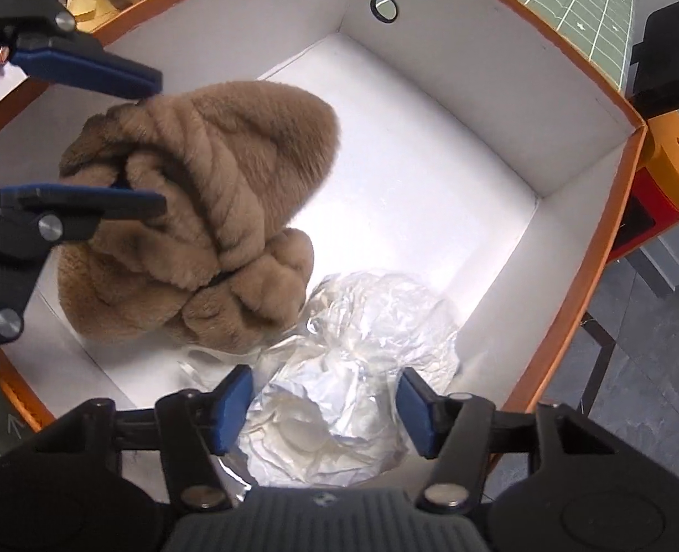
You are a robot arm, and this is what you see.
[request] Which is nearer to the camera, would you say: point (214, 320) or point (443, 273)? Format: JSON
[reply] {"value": "point (214, 320)"}
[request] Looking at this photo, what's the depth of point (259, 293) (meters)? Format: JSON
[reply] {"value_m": 0.160}
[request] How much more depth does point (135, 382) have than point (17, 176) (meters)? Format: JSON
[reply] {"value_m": 0.062}
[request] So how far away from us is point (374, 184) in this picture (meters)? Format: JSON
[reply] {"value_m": 0.259}
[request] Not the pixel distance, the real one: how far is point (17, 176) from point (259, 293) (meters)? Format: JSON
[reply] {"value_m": 0.124}
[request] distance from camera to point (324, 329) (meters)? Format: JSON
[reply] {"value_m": 0.157}
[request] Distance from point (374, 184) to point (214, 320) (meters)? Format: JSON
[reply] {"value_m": 0.143}
